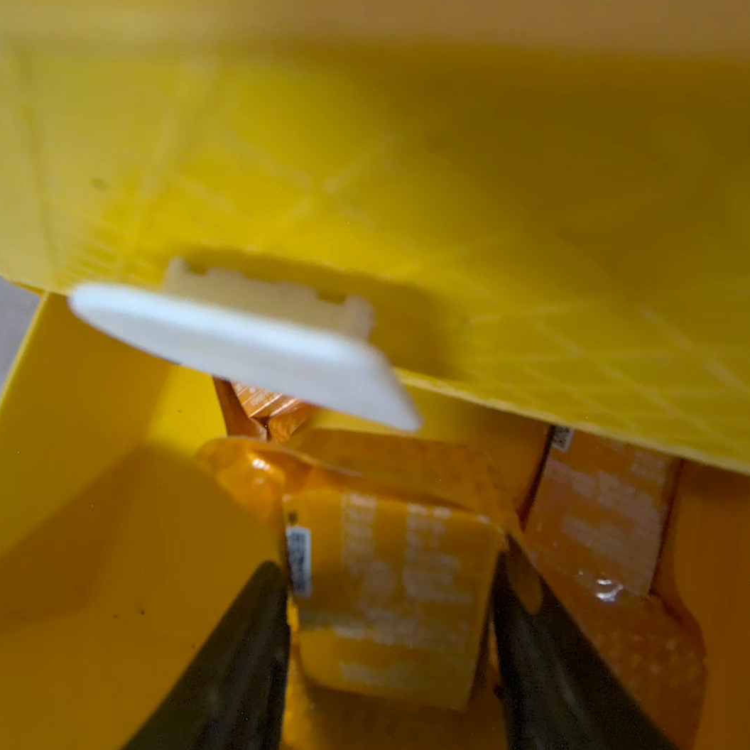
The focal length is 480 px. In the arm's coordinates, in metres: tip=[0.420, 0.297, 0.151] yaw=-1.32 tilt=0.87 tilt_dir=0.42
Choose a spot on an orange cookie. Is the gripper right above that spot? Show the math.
Orange cookie: pixel (390, 596)
Going straight down, the gripper lands at: (393, 585)
Error right in the image ≈ 0.004 m
Error up in the image ≈ 0.000 m
Image right, in the arm's axes = (cos(yaw), sin(yaw)) = (cos(-1.32), sin(-1.32)) = (0.248, -0.969)
Image up, in the arm's axes = (-sin(yaw), cos(yaw)) = (0.969, 0.248)
Move = error right · image right + error up · image up = 0.004 · (0.248, -0.969) + 0.000 · (0.969, 0.248) = (0.001, -0.004) m
Target = tip + move = (0.420, 0.297) + (0.001, -0.004) = (0.421, 0.293) m
Distance to move = √(0.001² + (-0.004)²) = 0.004 m
Lined up (within 0.02 m)? 0.004 < 0.02, so yes
